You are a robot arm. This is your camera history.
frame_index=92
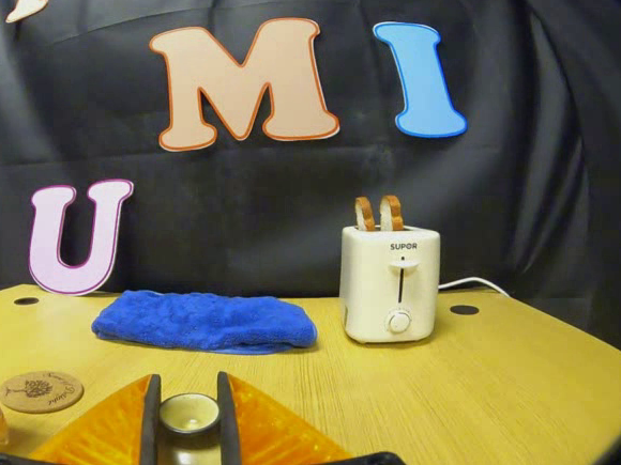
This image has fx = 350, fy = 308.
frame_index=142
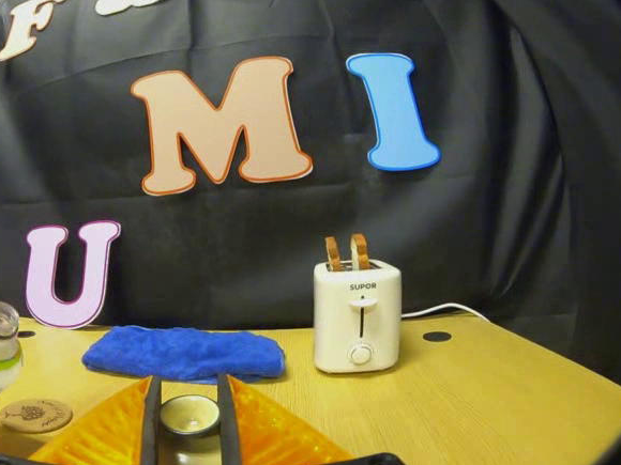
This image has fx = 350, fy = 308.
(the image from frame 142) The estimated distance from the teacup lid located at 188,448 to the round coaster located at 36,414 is 35 centimeters.
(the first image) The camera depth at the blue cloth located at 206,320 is 46 centimeters.
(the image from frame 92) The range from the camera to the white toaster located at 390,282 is 43 centimeters.
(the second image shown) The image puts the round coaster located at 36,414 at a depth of 25 centimeters.
